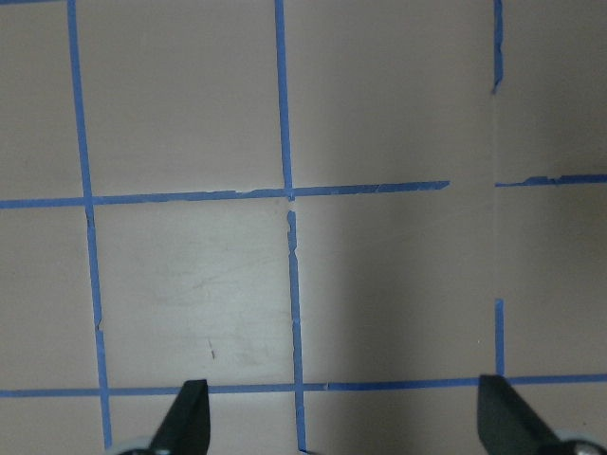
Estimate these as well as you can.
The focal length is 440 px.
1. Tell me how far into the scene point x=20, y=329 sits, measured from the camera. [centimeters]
54.1 cm
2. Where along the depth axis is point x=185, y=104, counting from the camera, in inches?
20.1 in
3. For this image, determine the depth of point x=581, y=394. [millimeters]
526 mm
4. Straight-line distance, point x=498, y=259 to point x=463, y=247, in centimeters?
4.3 cm
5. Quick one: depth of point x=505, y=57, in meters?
0.495 m
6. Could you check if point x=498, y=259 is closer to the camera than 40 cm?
no
